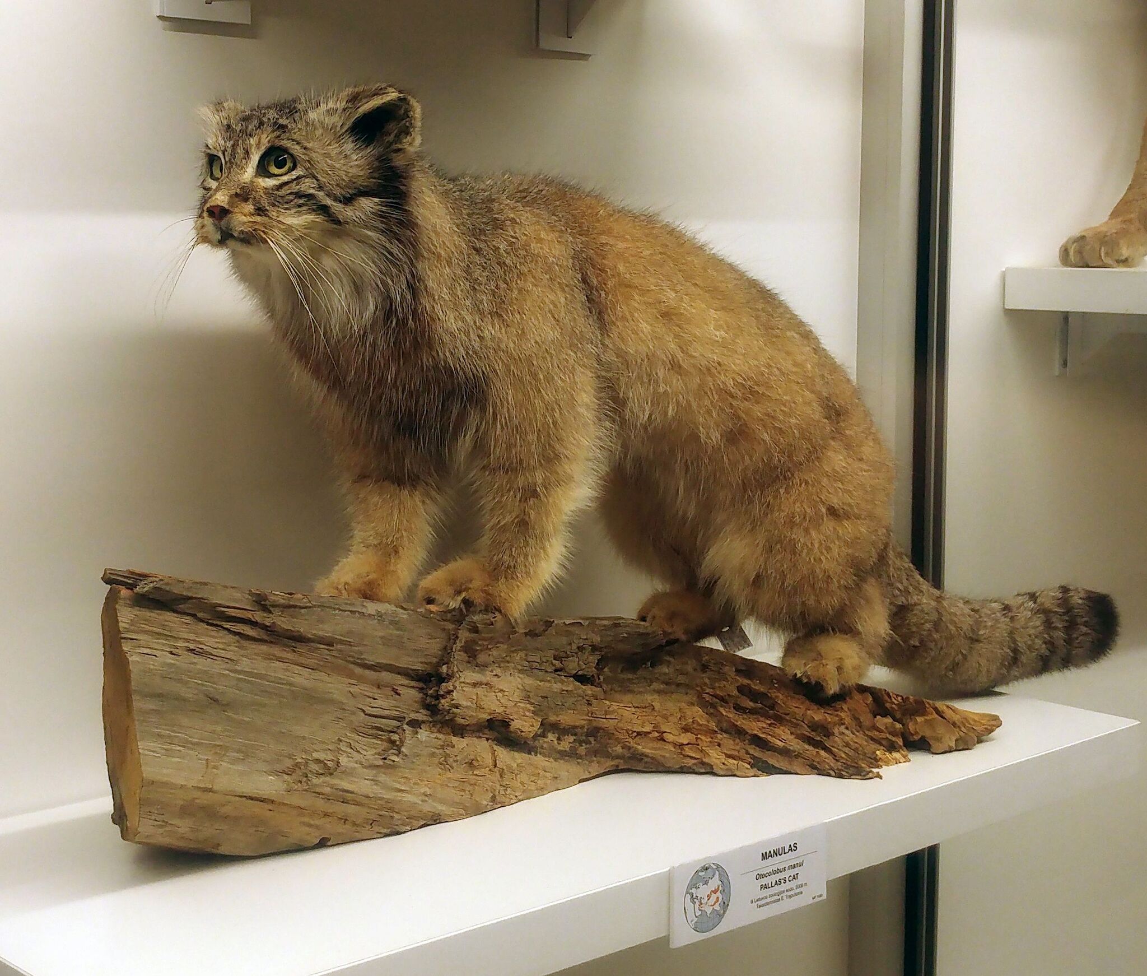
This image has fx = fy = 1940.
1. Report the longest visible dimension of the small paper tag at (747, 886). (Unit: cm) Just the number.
9.6
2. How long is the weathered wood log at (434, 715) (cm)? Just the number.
50.7
